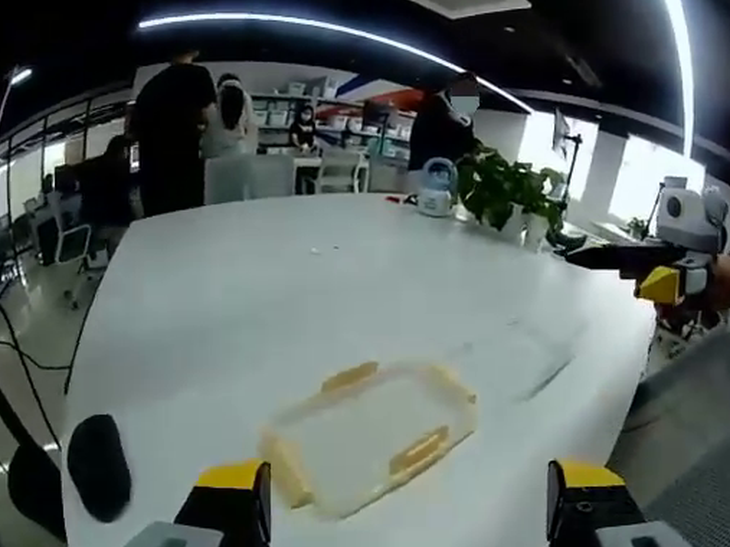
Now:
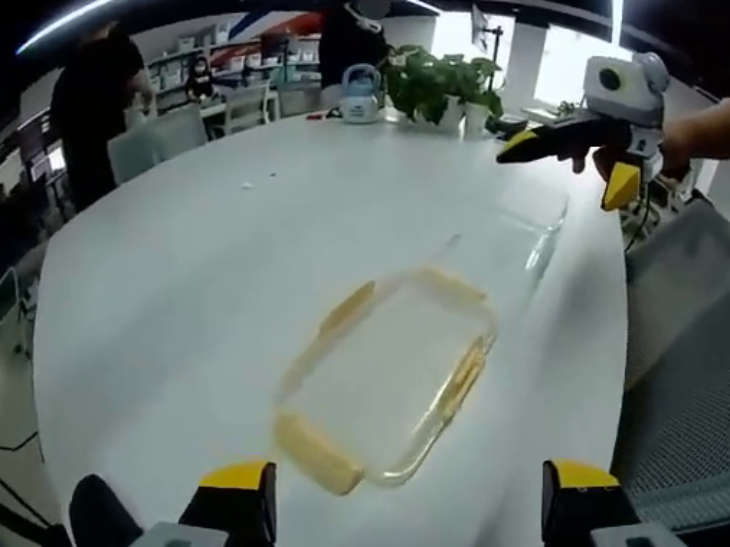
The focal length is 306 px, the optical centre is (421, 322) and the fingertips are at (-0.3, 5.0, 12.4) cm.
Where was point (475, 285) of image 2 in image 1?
[469, 388]
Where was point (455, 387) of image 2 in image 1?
[407, 460]
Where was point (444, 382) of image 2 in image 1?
[397, 451]
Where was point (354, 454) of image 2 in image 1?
[310, 481]
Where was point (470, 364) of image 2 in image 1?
[426, 446]
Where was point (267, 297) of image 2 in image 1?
[294, 348]
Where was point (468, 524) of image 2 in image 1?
out of view
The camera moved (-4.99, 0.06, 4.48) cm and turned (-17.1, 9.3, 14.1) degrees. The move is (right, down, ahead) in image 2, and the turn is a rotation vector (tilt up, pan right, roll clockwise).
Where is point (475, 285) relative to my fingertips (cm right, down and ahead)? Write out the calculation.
Same point in image 1: (469, 388)
Lens distortion: small
Corrected for the turn = (469, 388) rotated by (17.1, -9.3, -14.1) degrees = (422, 289)
Parallax in x = 422 − 475 = -53 px
Pixels from centre = 422 − 421 = 1 px
Depth = (focal length × move right − pixels from centre × move ahead) / parallax = (306 × (-4.99) − 1 × 4.48) / (-53) = (-1526.94 − 4.48) / (-53) = -1531.42 / (-53) = 28.9 cm
Right of the camera = (x − centre x) × depth / focal length = (475 − 421) × 28.9 / 306 = 5.1 cm
Down from the camera = (y − centre y) × depth / focal length = (285 − 322) × 28.9 / 306 = -3.5 cm
From the fingertips = (right, down, depth) − fingertips = (5.1, -3.5, 28.9) − (-0.3, 5.0, 12.4) = (5.4, -8.5, 16.5) cm
Between the fingers? no
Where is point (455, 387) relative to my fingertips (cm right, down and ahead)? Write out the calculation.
Same point in image 1: (407, 460)
Lens distortion: small
Corrected for the turn = (407, 460) rotated by (17.1, -9.3, -14.1) degrees = (381, 367)
Parallax in x = 381 − 455 = -74 px
Pixels from centre = 381 − 421 = -40 px
Depth = (focal length × move right − pixels from centre × move ahead) / parallax = (306 × (-4.99) − (-40) × 4.48) / (-74) = (-1526.94 − (-179.2)) / (-74) = -1347.74 / (-74) = 18.2 cm
Right of the camera = (x − centre x) × depth / focal length = (455 − 421) × 18.2 / 306 = 2.0 cm
Down from the camera = (y − centre y) × depth / focal length = (387 − 322) × 18.2 / 306 = 3.9 cm
From the fingertips = (right, down, depth) − fingertips = (2.0, 3.9, 18.2) − (-0.3, 5.0, 12.4) = (2.3, -1.1, 5.8) cm
Between the fingers? no
